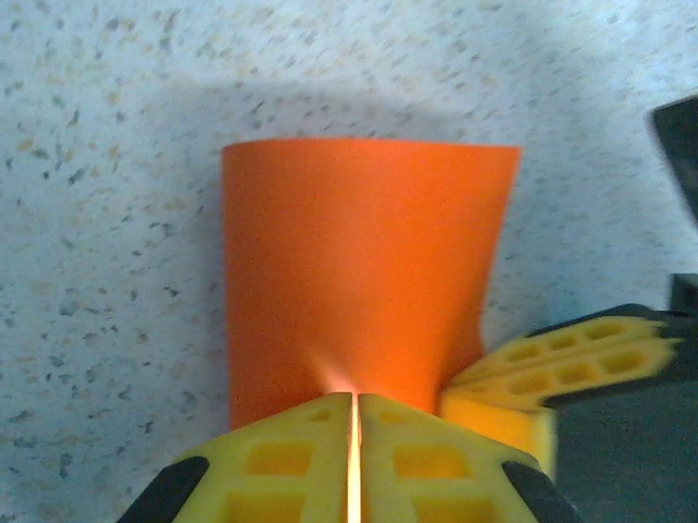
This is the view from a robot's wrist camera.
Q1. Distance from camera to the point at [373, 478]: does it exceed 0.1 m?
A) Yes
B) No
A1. B)

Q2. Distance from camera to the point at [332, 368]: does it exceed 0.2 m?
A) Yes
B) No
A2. B)

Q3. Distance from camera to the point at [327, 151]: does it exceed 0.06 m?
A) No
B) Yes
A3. B)

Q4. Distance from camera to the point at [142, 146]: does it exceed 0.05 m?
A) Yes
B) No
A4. A)

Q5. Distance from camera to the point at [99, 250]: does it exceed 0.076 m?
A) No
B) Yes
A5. B)

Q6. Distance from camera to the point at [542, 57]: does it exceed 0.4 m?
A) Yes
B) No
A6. B)

